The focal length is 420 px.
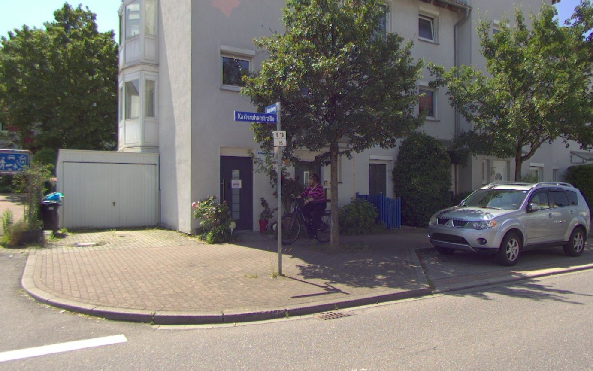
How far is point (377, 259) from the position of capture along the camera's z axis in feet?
27.1

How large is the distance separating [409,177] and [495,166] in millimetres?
5668

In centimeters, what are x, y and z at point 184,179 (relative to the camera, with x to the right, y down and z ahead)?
(-311, -17, 1163)

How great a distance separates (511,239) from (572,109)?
15.4ft

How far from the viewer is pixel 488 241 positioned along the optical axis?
8.54m

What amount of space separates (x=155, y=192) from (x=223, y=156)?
151 inches

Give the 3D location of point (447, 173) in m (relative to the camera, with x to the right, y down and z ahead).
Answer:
(5.19, -0.41, 14.65)

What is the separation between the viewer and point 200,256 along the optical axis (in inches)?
320

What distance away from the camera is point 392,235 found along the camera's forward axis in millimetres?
11413

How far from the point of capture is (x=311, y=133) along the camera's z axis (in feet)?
27.8

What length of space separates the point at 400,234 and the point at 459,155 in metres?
5.38

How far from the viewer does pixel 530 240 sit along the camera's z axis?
9.30m

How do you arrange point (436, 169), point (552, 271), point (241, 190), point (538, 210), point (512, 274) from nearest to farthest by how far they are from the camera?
1. point (512, 274)
2. point (552, 271)
3. point (538, 210)
4. point (241, 190)
5. point (436, 169)

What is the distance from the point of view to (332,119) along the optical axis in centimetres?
944

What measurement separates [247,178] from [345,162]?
3567 mm

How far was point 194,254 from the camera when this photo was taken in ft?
27.0

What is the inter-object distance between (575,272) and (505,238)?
50.9 inches

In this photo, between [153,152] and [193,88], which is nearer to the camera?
[193,88]

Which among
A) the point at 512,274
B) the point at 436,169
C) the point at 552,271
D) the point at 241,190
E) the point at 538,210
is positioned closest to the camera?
the point at 512,274

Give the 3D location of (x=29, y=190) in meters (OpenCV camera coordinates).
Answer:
(-6.35, 0.12, 9.96)

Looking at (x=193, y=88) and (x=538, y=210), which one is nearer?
(x=538, y=210)

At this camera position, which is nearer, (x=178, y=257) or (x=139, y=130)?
(x=178, y=257)

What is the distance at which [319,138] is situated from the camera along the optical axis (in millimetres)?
8228
